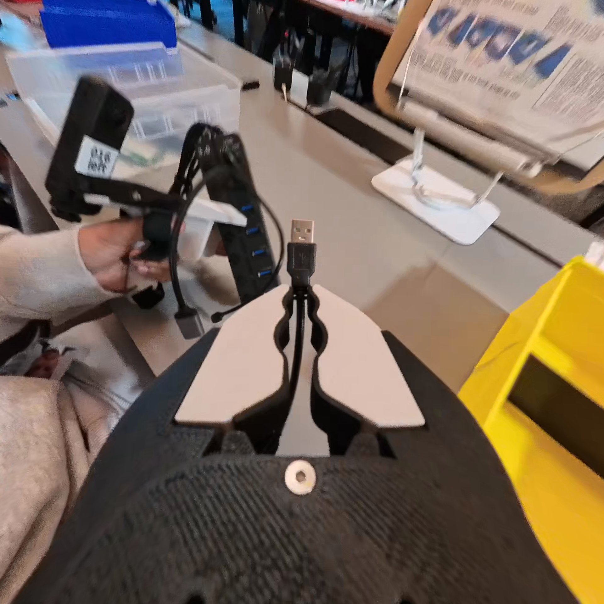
Is it the case that the yellow bin @ column 539, row 376 is closer to the camera than the point at column 468, row 276?
[1] Yes
[2] No
Answer: 1
Estimate how far the white document stand @ column 438, row 202 lies from the point at column 499, row 431 in the physical scene.
[1] 23 cm
[2] 39 cm
Answer: 2
Which object has the greater depth, the point at column 499, row 431 or the white document stand @ column 438, row 202?
[1] the white document stand @ column 438, row 202
[2] the point at column 499, row 431
Answer: 1
What's the depth of the pale grey table @ column 343, row 202 in this frame?
[1] 92 cm
[2] 46 cm
Answer: 2
distance camera the point at column 209, row 386
[1] 11 cm
[2] 5 cm
[3] 7 cm
Answer: 3
What's the front-to-back distance from the point at column 339, row 277 to the point at column 316, row 170, relative to the camera?
[1] 14 cm
[2] 5 cm
[3] 3 cm
[4] 8 cm
Answer: 1
Would you say the point at column 180, row 64 is behind the point at column 180, row 564, depth-wise, from the camera's view?
[1] Yes
[2] No
Answer: 1
Can you measure the yellow bin @ column 539, row 376 to the pale grey table @ column 343, row 202?
[1] 57 cm
[2] 37 cm
Answer: 2
